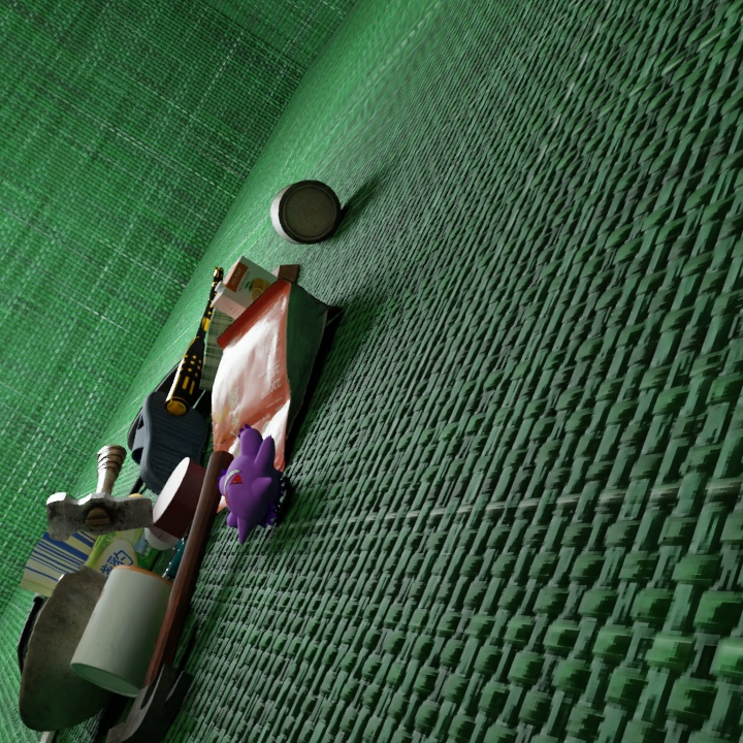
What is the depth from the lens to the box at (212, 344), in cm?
147.1
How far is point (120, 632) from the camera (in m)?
0.902
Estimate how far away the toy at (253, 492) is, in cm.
85.4
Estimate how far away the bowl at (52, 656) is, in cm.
101.6
